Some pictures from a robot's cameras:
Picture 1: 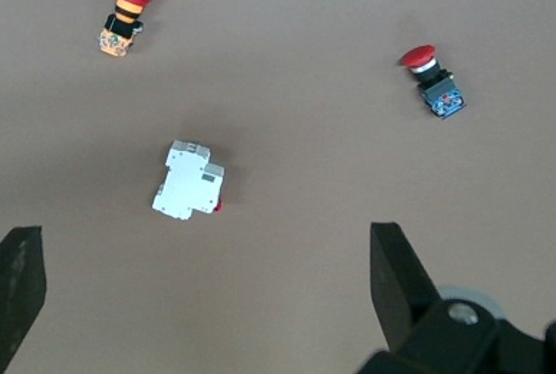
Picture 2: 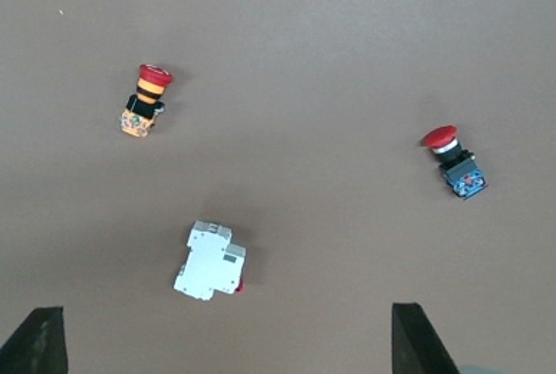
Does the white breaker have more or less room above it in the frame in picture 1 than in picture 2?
less
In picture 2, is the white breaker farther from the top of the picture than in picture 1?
yes
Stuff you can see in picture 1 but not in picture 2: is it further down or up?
down
